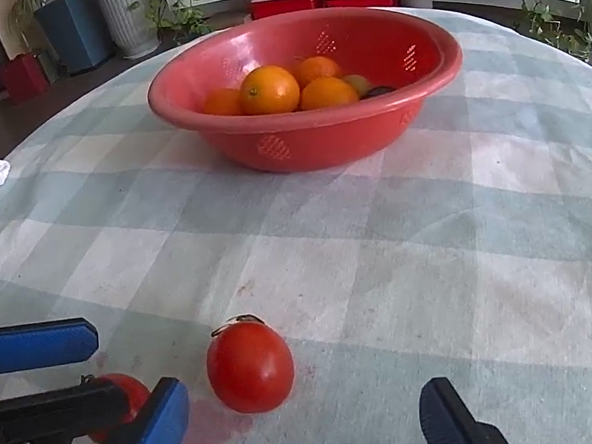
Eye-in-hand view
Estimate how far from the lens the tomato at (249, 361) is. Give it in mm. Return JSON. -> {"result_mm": 134}
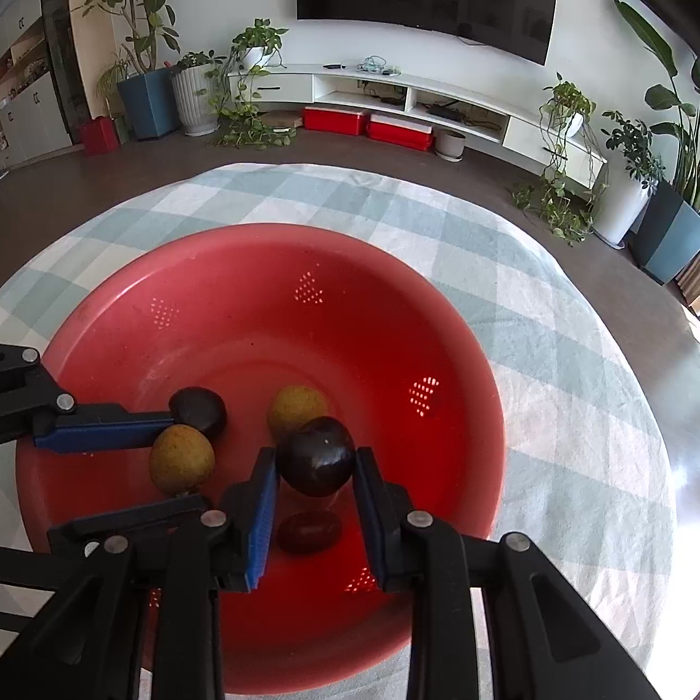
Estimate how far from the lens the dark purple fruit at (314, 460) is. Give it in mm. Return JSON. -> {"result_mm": 110}
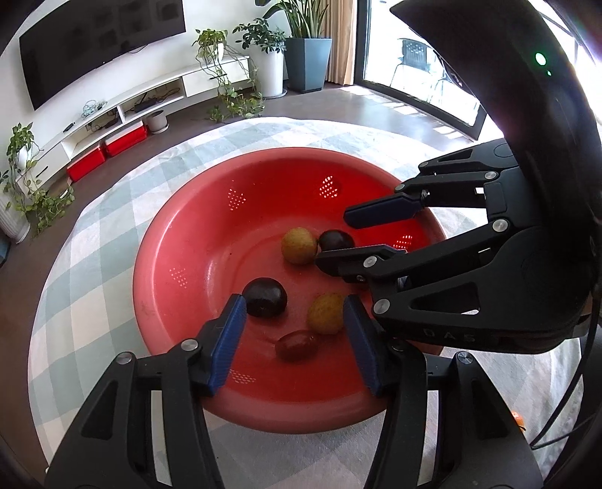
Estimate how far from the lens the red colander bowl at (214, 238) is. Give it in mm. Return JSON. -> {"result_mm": 176}
